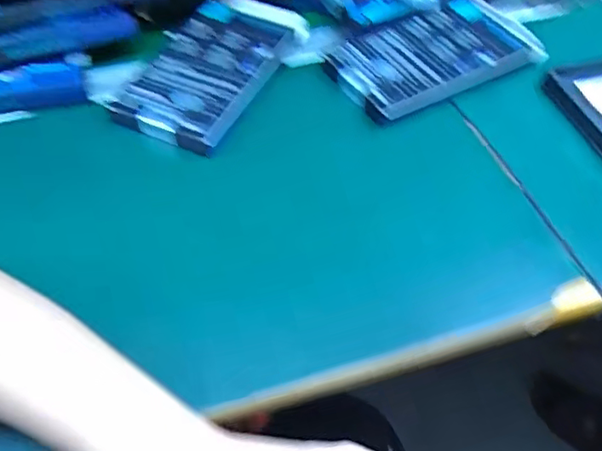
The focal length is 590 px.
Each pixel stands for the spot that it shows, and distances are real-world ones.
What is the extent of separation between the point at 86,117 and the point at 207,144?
0.387 feet

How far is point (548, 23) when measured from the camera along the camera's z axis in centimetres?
61.0

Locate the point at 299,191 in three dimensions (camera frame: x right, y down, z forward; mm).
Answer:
(-2, -31, 542)

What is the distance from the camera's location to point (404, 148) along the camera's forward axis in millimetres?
520

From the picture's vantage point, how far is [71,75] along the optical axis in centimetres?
51.1

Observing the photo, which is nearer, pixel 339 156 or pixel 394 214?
pixel 339 156

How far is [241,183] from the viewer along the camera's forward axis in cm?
51.0

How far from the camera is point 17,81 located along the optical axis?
493 mm

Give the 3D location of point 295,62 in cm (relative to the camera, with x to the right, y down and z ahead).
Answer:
(-0.5, -14.7, 53.6)

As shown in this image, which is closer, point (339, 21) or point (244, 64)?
point (244, 64)

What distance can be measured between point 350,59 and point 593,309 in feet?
0.91

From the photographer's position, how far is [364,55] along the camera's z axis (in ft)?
1.72

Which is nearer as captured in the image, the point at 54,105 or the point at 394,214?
the point at 54,105

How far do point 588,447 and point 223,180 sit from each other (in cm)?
84.4

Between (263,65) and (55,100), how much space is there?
0.18m

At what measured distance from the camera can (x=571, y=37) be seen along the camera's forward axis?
637 mm

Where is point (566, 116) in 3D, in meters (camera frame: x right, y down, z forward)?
(0.222, -0.091, 0.507)

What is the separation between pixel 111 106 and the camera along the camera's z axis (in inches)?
19.25

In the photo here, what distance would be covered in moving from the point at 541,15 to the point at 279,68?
27.8 centimetres

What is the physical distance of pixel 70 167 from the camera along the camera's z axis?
515 mm

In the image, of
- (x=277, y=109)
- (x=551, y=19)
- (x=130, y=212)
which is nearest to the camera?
(x=277, y=109)

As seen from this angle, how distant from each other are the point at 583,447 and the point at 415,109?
0.79 m

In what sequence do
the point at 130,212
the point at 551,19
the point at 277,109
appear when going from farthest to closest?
the point at 551,19
the point at 130,212
the point at 277,109
